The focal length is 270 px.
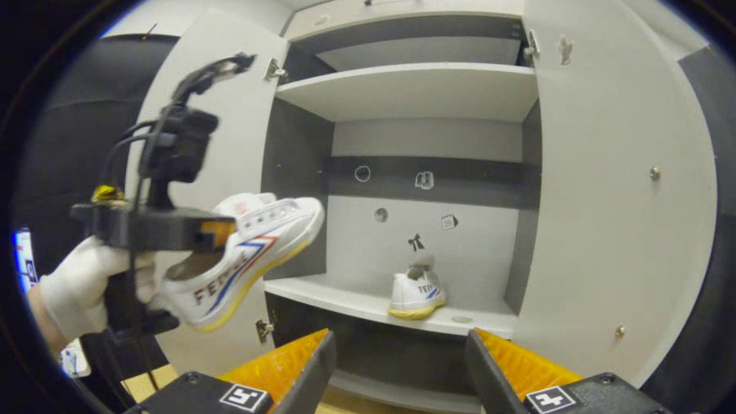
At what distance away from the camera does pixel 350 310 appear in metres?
0.387

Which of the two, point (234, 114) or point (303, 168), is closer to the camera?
point (234, 114)

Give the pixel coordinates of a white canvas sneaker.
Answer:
(248, 257)

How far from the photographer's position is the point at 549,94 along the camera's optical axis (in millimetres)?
231

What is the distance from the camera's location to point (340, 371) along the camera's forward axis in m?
0.441

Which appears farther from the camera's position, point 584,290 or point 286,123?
point 286,123

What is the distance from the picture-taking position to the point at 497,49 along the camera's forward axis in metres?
0.414

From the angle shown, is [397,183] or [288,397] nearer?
[288,397]

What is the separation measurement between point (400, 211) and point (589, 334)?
53.3 cm

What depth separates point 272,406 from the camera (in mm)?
63

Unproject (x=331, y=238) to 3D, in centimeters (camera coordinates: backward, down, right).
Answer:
(-70.8, 9.7, -10.2)

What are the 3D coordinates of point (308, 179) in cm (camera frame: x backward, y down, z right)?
(-61.8, -7.8, -14.5)

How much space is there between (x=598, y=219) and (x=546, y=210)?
0.411 feet

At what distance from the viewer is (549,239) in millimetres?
237

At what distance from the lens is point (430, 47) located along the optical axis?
1.552 feet

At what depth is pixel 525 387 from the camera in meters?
0.064

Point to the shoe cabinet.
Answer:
[406,91]

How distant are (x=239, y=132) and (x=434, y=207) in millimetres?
459

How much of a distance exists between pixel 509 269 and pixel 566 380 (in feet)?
1.747
